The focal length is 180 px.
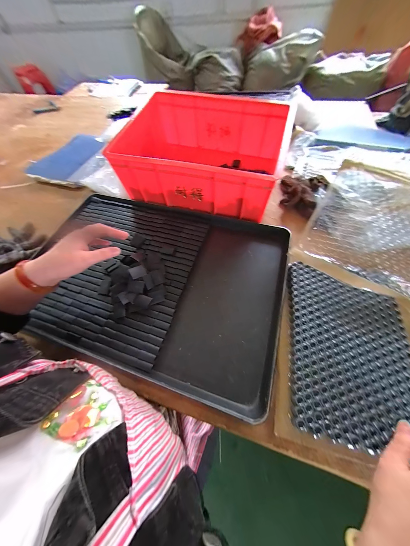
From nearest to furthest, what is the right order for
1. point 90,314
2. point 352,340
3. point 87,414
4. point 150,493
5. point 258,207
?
point 150,493 → point 87,414 → point 352,340 → point 90,314 → point 258,207

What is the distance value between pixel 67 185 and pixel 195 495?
82.9 cm

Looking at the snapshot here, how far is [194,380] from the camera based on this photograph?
1.033ft

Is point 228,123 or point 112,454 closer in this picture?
point 112,454

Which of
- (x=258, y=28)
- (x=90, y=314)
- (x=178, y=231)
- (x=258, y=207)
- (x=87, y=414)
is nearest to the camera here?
(x=87, y=414)

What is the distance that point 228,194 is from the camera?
16.43 inches

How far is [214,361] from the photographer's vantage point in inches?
12.96

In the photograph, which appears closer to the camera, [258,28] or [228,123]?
[228,123]

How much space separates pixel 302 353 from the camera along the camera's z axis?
300mm

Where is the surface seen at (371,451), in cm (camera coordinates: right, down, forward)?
(23.2, 25.0, 24.7)

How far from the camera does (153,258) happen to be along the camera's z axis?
0.424 meters

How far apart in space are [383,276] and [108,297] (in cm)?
53.5

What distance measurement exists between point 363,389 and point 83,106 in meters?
1.580

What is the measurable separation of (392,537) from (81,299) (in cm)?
54.5

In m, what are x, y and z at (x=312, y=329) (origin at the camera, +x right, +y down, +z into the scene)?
(0.193, 0.102, 0.318)

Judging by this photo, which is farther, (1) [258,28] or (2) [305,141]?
(1) [258,28]

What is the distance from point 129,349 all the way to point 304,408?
0.306 meters

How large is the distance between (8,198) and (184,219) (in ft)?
2.137

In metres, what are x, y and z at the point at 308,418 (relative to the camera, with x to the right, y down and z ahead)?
(0.151, 0.213, 0.259)

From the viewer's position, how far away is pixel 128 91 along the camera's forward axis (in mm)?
1351

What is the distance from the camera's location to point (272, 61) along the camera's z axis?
159.7 cm

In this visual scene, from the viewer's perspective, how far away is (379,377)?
0.907 feet

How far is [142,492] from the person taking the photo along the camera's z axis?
150mm
